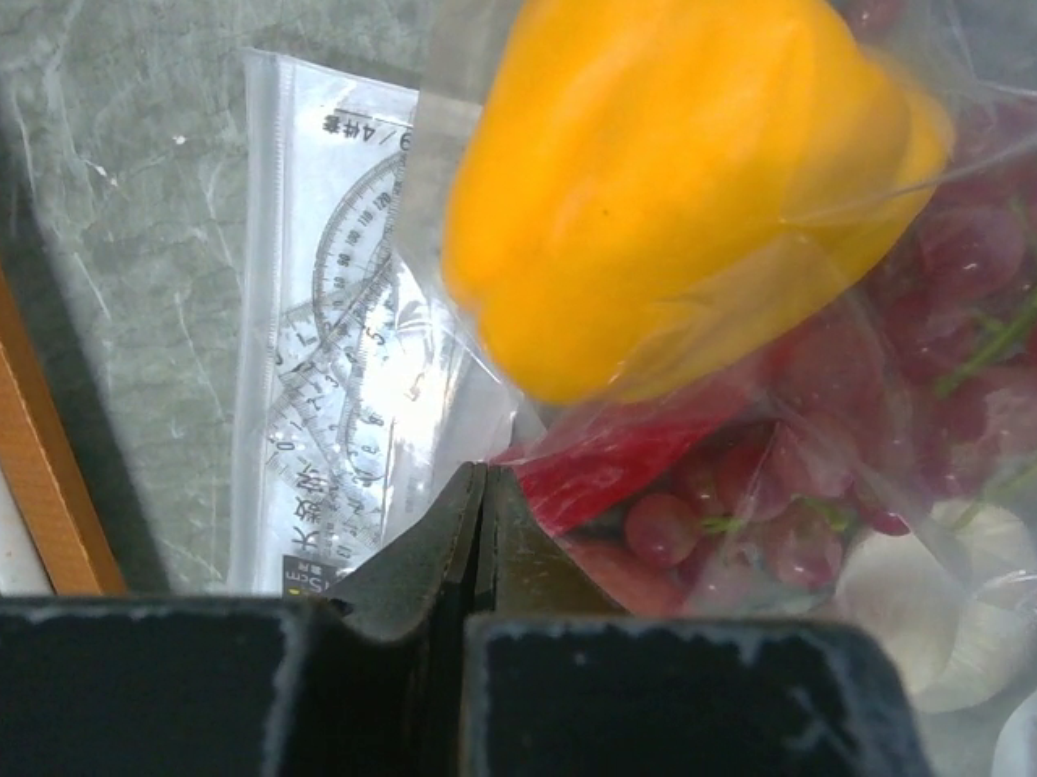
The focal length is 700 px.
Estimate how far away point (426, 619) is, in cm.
6.8
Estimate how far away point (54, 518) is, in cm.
21.1
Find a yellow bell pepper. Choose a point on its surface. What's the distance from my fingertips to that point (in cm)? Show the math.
Where the fingertips would meet: at (489, 475), depth ≈ 14.9 cm
Yellow bell pepper: at (704, 141), depth ≈ 9.5 cm
Ahead = object depth - fingertip depth = 9.5 - 14.9 = -5.4 cm
Right of the fingertips ≈ 3.1 cm
Down from the fingertips ≈ -5.2 cm
Straight-line distance = sqrt(ahead^2 + right^2 + down^2) = sqrt((-5.4)^2 + 3.1^2 + (-5.2)^2) = 8.1 cm
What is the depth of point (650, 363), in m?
0.117
